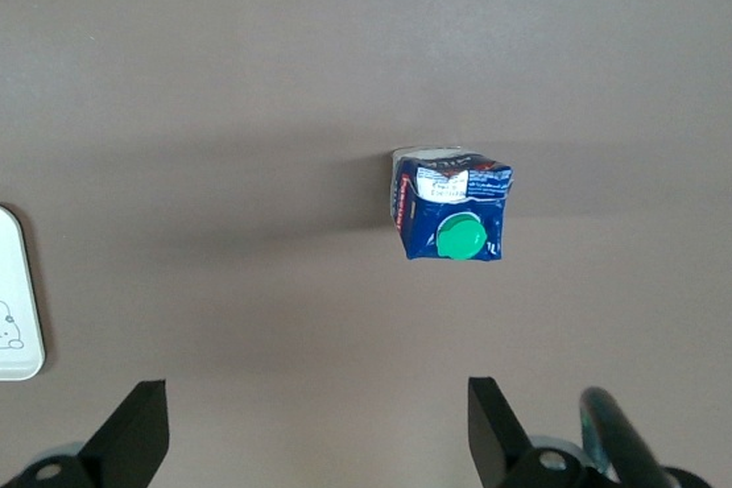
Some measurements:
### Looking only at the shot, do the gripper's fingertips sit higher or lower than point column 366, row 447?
Higher

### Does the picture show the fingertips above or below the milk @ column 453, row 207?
Below

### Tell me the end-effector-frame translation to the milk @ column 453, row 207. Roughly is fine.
Right: 0.08 m, up: 0.03 m, forward: 0.18 m

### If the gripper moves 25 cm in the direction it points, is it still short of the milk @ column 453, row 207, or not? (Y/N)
N

